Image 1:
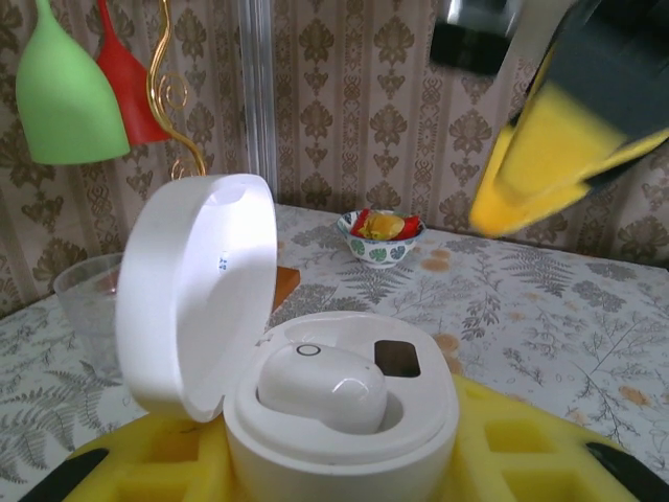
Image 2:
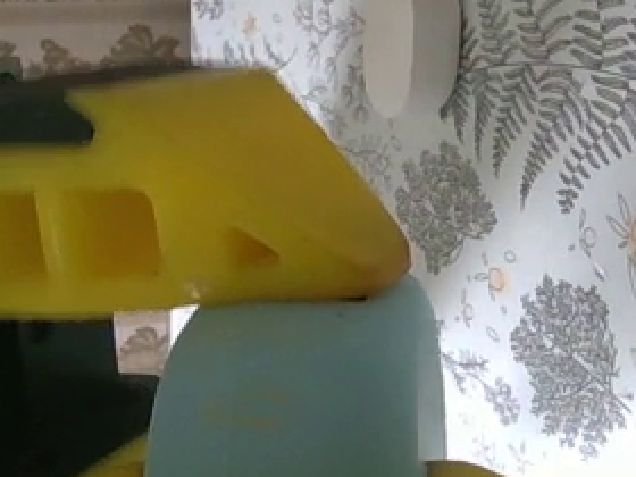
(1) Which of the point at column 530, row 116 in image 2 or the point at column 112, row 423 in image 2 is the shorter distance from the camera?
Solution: point at column 112, row 423 in image 2
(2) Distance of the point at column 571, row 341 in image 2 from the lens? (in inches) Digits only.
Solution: 12.2
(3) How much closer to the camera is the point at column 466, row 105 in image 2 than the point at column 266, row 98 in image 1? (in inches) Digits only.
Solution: 17.2
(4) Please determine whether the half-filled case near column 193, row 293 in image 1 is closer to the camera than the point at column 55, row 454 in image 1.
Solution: Yes
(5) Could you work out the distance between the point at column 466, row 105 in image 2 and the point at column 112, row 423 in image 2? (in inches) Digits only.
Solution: 9.0
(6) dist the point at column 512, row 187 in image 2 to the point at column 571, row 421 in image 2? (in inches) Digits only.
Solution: 3.3
